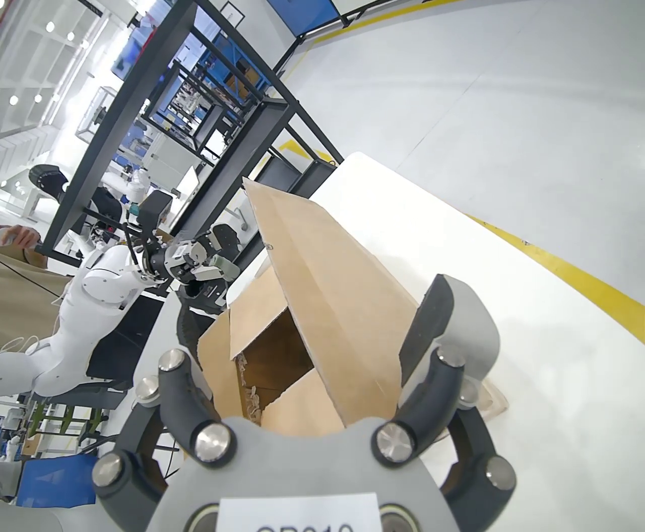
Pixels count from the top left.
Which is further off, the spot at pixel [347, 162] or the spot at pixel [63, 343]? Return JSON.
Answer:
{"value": "spot at pixel [347, 162]"}
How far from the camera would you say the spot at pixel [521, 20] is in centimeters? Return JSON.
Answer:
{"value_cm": 117.1}
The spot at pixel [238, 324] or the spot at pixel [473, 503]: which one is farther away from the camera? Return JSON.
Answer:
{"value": "spot at pixel [238, 324]"}
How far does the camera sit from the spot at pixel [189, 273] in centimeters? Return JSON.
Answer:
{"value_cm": 41.0}
